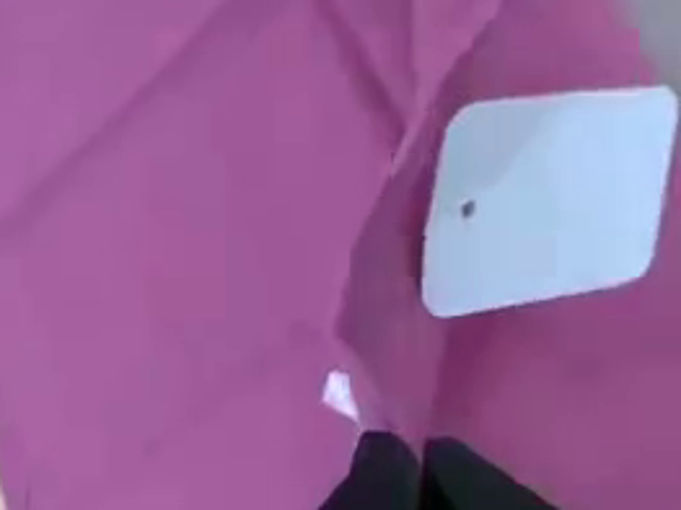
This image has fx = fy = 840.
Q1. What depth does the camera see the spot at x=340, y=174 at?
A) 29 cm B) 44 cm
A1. A

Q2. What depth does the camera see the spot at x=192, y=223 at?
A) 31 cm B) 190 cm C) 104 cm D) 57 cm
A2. A

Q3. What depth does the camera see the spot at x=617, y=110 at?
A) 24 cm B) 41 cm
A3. A

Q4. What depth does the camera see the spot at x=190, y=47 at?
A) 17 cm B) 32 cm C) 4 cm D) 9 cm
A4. B

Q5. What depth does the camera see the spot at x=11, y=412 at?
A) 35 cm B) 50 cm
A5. A

